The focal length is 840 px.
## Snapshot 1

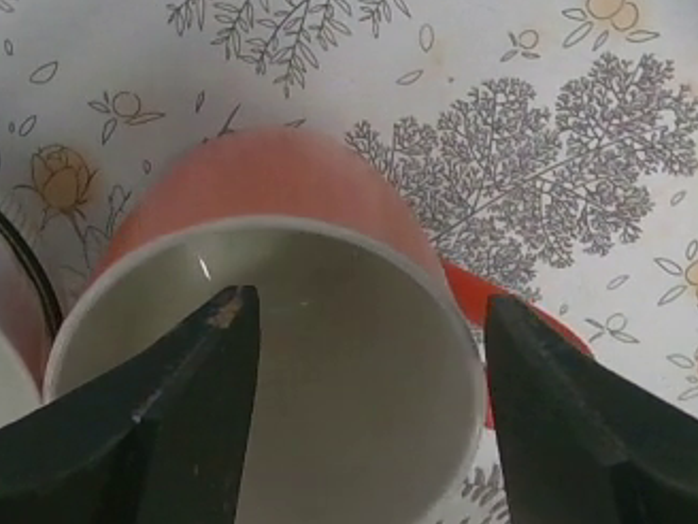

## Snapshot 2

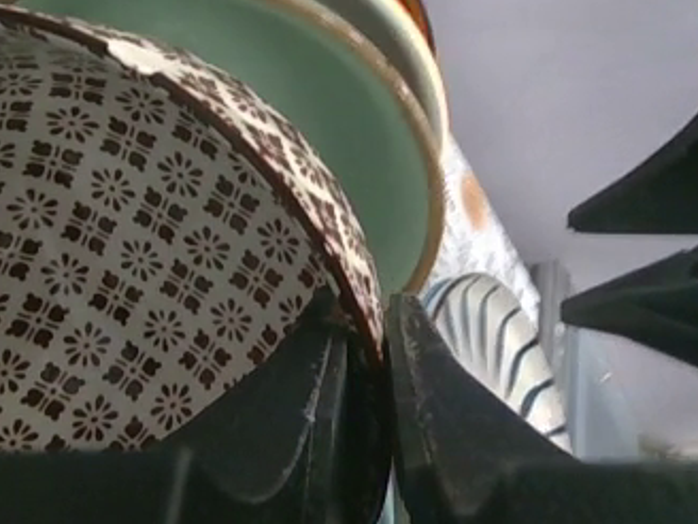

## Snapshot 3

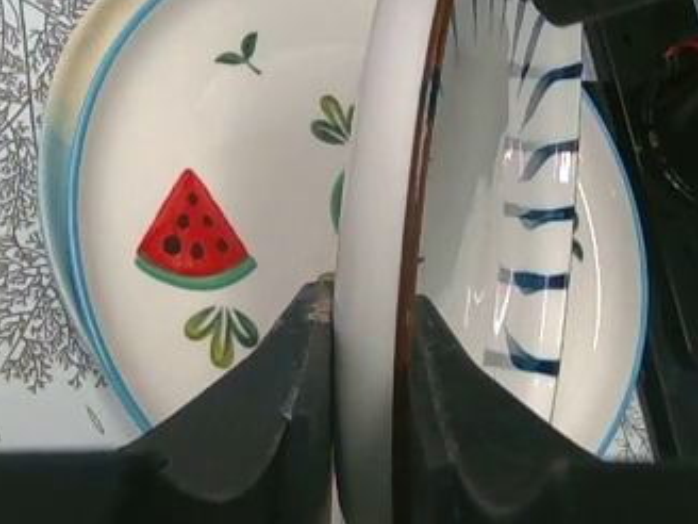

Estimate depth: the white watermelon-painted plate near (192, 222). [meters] 0.269 m
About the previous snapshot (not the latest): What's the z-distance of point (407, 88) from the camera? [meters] 0.187 m
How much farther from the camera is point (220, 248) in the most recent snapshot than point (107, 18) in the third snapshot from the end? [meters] 0.037 m
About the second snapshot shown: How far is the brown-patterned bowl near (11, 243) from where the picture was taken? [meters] 0.170 m
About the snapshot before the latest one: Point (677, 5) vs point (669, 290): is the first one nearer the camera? Nope
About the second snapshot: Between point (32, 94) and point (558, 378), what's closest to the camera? Point (32, 94)
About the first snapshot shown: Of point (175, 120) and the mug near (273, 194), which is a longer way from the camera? Point (175, 120)
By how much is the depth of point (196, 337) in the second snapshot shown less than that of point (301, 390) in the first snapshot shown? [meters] 0.048 m
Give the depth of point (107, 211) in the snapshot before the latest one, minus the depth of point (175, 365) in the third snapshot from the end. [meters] 0.061 m
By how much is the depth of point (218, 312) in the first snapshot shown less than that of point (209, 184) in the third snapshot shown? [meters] 0.143 m
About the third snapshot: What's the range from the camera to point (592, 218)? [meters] 0.310 m
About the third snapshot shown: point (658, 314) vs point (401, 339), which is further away Point (658, 314)
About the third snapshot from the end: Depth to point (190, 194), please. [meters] 0.163 m
